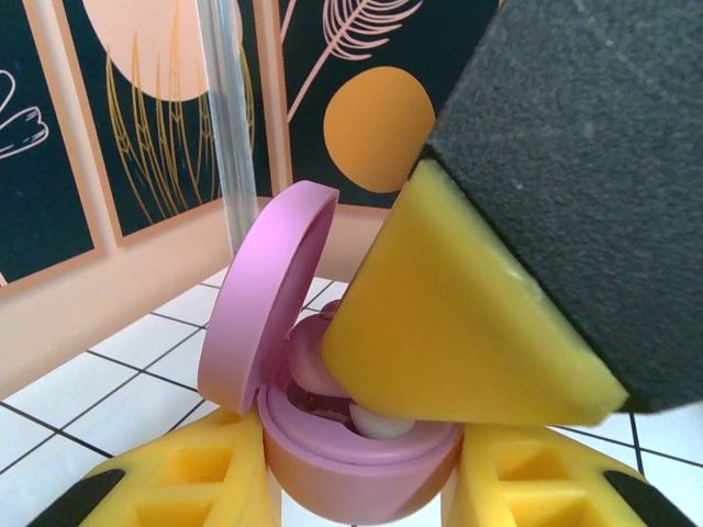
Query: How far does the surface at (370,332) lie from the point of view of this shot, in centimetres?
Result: 6.0 cm.
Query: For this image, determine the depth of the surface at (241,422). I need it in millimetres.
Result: 74 mm.
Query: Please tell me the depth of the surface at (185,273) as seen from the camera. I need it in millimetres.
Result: 696 mm.
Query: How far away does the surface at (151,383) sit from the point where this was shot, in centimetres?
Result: 47.7 cm.
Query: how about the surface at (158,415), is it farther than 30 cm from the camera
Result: Yes.
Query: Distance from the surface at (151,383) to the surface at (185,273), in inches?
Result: 9.9 in.
